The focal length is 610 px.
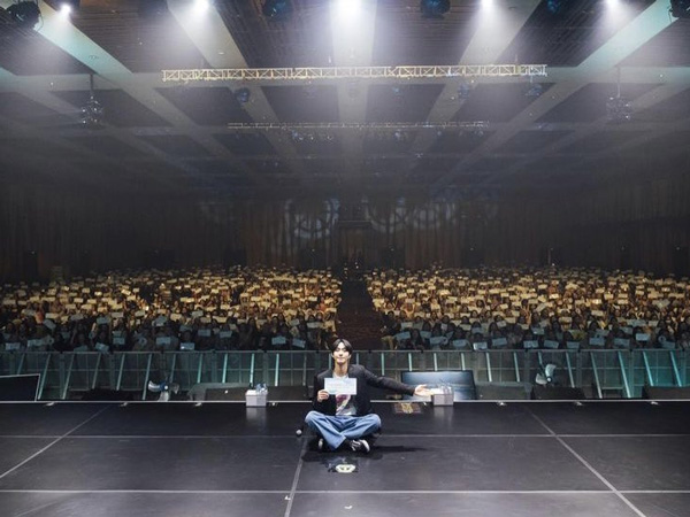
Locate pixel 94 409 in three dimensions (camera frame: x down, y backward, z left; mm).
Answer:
(2125, -8602, 3514)

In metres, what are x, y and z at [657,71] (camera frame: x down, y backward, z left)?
(-4.03, -13.22, -6.74)

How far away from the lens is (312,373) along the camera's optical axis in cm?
1141

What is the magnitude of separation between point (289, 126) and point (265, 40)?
25.9 feet

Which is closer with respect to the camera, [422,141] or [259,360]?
[259,360]

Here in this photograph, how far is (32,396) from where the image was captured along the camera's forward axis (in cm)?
985

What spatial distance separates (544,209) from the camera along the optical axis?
129 ft

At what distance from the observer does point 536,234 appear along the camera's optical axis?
39.5m

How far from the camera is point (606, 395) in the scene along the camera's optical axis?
11539 mm

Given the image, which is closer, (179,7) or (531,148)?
(179,7)

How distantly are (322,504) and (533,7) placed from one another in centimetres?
794

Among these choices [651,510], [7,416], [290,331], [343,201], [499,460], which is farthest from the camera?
[343,201]

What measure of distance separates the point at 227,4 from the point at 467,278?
19.6 metres

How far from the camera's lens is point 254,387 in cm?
926

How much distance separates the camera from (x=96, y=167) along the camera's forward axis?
27.2m

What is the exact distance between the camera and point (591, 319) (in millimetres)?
15586

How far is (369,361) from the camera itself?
1123 cm

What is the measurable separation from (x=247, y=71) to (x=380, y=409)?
7827 mm

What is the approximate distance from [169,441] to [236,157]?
20029mm

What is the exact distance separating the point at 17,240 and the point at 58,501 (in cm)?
2575

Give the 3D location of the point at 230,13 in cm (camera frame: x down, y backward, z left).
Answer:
(-378, -942, 176)

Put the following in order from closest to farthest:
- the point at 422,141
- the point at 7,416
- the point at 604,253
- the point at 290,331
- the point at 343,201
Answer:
1. the point at 7,416
2. the point at 290,331
3. the point at 422,141
4. the point at 604,253
5. the point at 343,201
